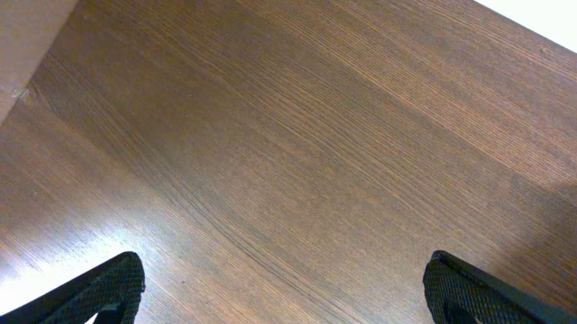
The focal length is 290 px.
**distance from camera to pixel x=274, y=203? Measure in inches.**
Roughly 14.6 inches.

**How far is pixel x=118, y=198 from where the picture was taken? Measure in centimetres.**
It's roughly 40.0 centimetres from the lens.

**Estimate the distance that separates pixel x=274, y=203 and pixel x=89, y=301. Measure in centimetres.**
It comes to 30.3 centimetres.

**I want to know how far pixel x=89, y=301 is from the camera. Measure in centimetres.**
The depth is 7.0 centimetres.

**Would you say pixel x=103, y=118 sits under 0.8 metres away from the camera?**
Yes

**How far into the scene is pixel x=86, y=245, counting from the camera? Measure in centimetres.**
Looks like 40.3 centimetres.

